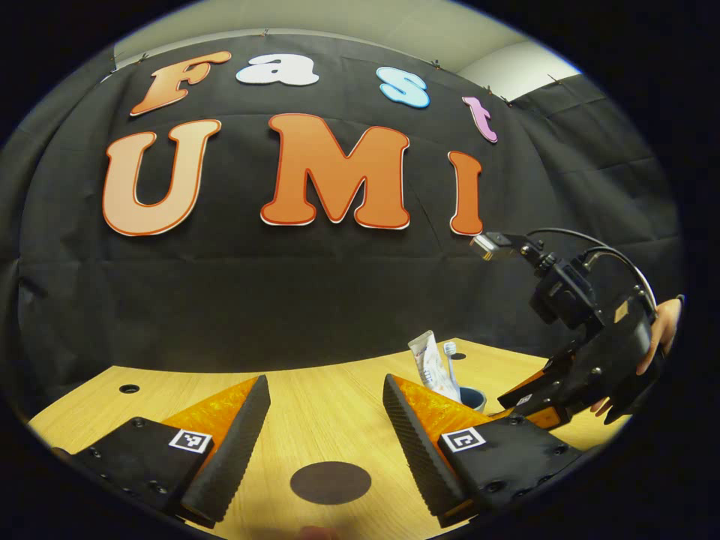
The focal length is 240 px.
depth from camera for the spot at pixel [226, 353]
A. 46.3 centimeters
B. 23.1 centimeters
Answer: A
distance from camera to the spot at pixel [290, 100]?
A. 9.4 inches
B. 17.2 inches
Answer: B
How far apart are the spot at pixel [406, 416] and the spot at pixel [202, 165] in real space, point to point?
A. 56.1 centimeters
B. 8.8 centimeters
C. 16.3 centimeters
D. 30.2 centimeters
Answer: A
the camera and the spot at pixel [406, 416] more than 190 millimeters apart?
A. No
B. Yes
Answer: A
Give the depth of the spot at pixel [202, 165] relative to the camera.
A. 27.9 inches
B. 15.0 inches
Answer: B
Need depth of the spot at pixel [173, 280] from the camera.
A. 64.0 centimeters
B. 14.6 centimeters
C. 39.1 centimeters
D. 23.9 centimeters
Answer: C
